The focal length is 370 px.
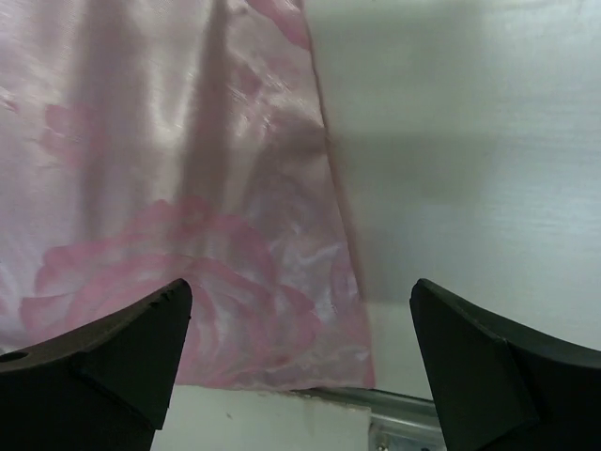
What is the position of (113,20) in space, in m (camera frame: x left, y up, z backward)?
(0.070, 0.075, -0.132)

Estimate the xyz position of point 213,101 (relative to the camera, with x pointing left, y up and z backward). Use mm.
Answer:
(39, 54, -156)

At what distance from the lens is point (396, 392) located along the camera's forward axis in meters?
0.251

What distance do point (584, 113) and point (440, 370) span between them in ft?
0.397

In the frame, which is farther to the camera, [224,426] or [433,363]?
[224,426]

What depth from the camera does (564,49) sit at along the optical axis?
142 mm

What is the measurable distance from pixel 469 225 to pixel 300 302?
0.322 feet

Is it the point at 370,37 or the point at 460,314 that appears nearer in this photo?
the point at 460,314

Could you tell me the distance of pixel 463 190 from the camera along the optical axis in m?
0.178

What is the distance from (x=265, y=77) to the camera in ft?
0.533

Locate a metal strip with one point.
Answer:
(403, 412)

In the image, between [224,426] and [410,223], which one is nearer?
[410,223]

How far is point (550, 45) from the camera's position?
0.143 meters

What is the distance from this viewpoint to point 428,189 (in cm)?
18.3

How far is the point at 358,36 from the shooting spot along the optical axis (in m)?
0.163

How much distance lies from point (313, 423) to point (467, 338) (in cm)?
23.1

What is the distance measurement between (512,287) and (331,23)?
0.521 feet

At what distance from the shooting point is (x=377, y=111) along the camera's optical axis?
0.174 metres

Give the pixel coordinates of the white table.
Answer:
(470, 141)

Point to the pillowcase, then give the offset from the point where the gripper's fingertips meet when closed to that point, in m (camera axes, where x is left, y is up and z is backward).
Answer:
[170, 187], offset (0.057, 0.041, -0.013)
